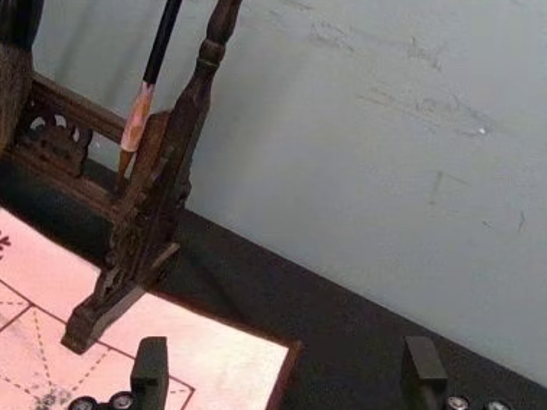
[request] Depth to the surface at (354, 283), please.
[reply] 43.7 centimeters
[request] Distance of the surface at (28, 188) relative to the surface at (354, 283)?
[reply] 24.7 centimeters
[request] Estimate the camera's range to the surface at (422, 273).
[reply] 42.3 centimeters
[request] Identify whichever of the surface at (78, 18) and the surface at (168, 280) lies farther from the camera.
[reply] the surface at (78, 18)
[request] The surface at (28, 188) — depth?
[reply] 38.8 centimeters
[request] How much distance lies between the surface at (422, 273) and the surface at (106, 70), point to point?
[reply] 28.4 centimeters
